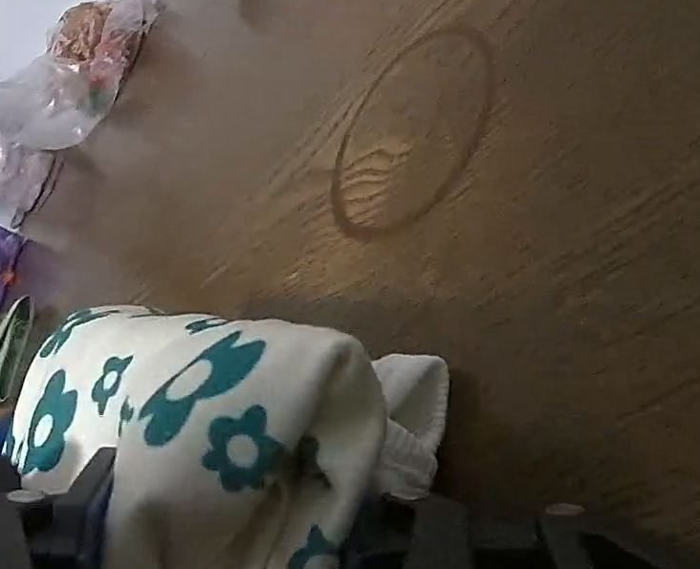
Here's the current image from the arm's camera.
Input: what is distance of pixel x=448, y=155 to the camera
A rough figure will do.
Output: 20 centimeters
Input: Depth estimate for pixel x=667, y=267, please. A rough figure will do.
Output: 13 centimeters
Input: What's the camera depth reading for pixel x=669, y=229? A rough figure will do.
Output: 13 centimeters
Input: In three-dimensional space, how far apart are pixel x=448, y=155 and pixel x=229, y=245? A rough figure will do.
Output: 14 centimeters
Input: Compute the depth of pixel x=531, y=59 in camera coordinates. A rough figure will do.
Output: 18 centimeters
